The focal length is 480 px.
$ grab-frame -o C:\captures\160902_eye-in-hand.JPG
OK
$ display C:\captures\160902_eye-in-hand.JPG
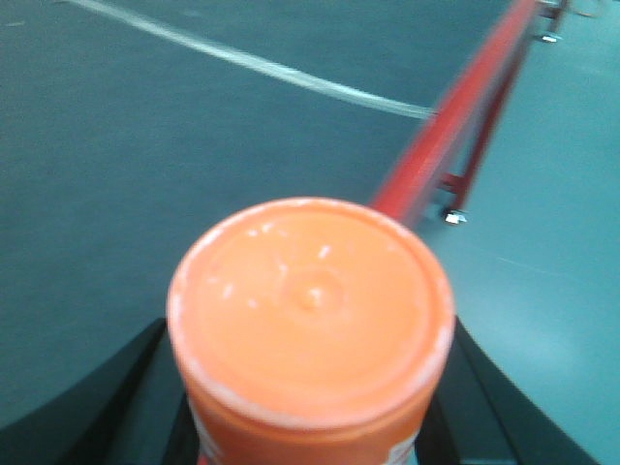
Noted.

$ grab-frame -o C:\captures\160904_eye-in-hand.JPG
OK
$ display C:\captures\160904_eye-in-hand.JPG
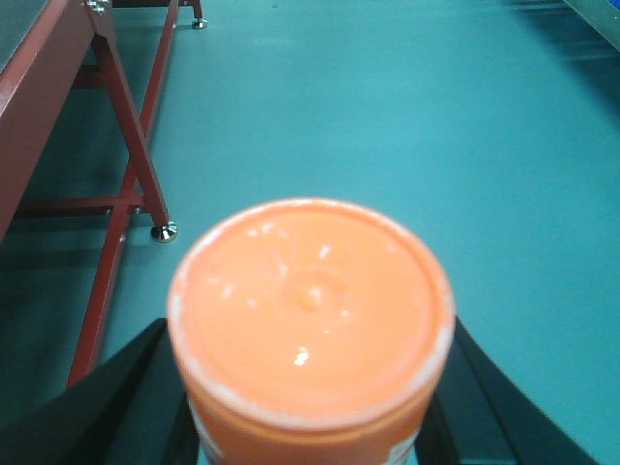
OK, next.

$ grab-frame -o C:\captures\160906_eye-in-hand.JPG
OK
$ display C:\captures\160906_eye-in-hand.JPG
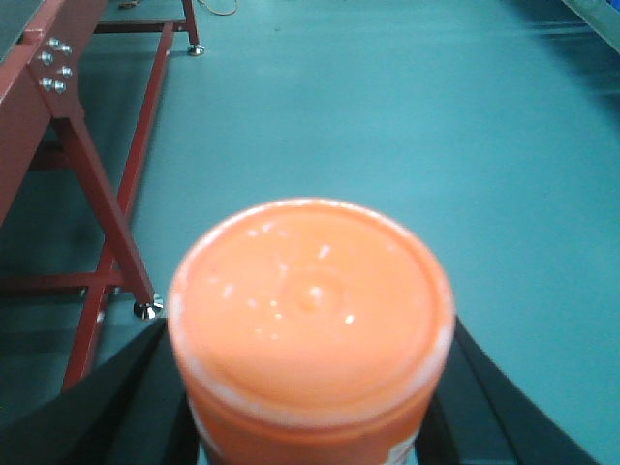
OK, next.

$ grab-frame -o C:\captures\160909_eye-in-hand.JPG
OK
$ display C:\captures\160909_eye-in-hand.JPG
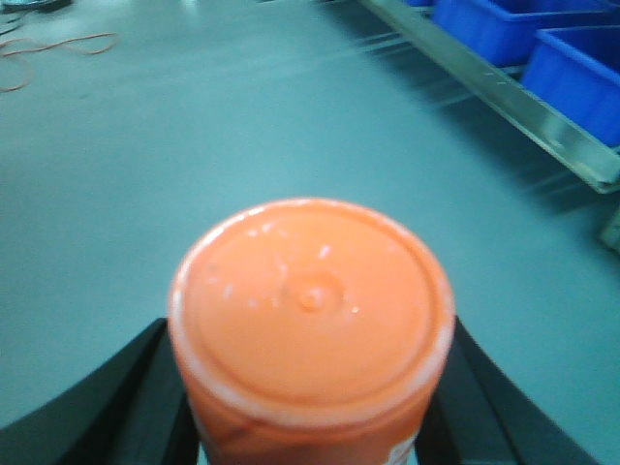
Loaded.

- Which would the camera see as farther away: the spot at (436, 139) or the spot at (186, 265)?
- It's the spot at (436, 139).
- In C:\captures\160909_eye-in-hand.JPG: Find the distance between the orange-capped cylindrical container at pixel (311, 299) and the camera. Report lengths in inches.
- 3 in.
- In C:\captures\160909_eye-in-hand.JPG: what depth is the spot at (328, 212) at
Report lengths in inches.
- It's roughly 4 in from the lens.
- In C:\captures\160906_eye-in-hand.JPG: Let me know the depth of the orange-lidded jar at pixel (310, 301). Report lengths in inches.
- Depth: 4 in.
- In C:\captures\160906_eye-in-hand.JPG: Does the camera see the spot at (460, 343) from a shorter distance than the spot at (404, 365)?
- no
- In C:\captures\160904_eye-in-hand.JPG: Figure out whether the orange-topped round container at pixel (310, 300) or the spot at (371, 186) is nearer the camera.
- The orange-topped round container at pixel (310, 300) sits closer.
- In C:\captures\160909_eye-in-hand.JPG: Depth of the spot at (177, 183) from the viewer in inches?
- I'd estimate 64 in.
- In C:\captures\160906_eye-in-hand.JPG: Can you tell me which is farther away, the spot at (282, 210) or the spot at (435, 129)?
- The more distant is the spot at (435, 129).
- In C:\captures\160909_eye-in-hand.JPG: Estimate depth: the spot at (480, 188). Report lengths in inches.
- Somewhere near 61 in.
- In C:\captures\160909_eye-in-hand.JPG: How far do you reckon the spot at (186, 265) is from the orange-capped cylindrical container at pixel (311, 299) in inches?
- Close to 1 in.
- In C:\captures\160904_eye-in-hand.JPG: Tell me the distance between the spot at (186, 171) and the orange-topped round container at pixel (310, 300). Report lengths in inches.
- Roughly 64 in.
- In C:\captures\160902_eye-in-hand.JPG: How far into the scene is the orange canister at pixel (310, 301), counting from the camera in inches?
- 3 in.
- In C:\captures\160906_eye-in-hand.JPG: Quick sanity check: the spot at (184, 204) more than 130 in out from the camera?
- no
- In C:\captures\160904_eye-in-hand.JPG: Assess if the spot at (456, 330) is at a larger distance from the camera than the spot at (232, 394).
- yes
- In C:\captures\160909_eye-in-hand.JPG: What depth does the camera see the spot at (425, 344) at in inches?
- The spot at (425, 344) sits about 3 in away.
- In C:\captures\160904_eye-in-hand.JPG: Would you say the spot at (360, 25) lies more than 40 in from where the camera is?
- yes
